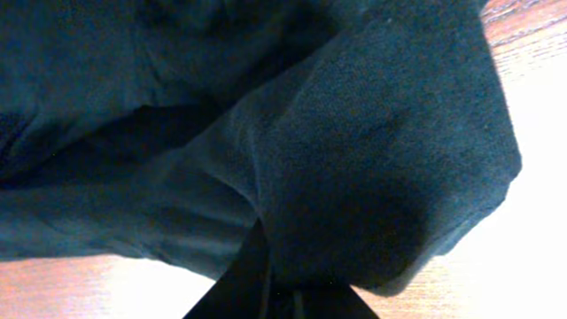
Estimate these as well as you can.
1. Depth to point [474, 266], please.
15.7 cm
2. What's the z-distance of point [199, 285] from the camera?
23.8 cm
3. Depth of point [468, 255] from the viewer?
15.6 cm
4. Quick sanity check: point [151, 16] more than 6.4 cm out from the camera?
Yep
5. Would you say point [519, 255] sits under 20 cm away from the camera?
Yep
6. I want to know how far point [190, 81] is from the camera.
15.2 cm
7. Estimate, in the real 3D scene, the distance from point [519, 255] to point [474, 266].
2.1 cm
